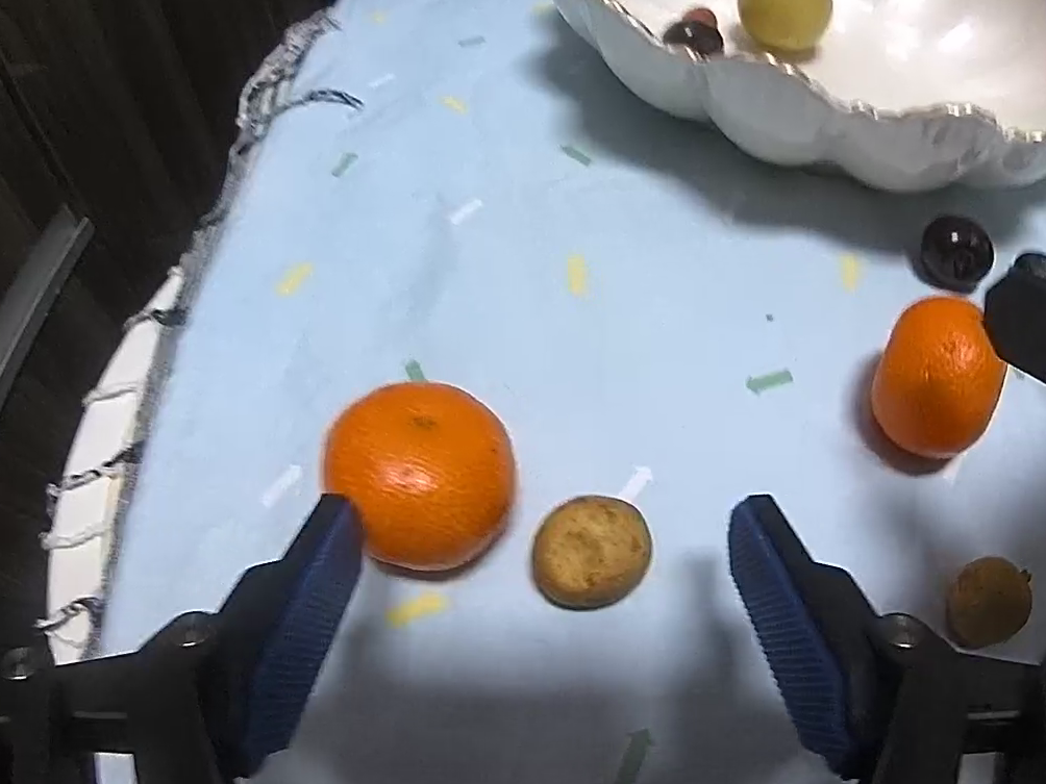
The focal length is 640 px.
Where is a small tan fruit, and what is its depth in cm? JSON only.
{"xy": [590, 551], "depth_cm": 12.9}
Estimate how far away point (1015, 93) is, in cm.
23.8
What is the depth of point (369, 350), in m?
0.19
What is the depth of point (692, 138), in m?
0.24
